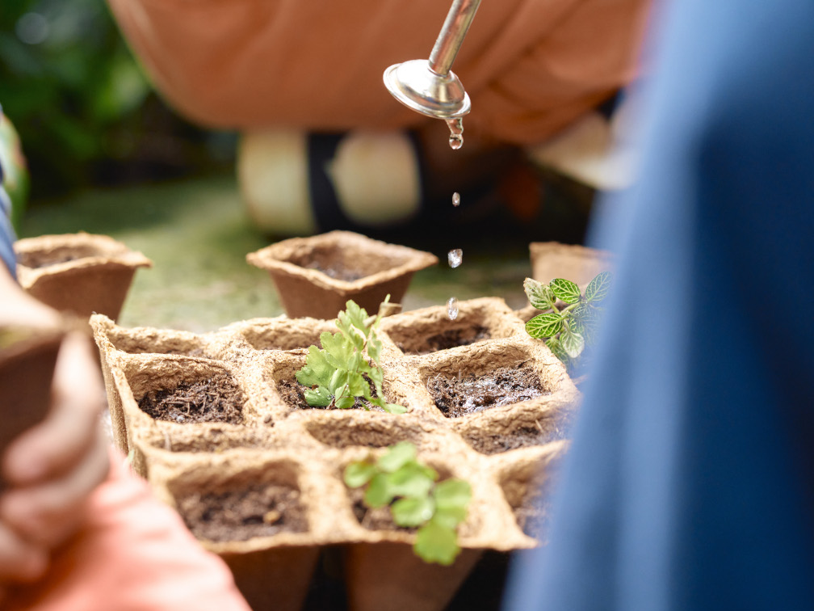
**Guess how far the empty pot cell at (241, 502) is from the lens.**
roughly 44.0 cm

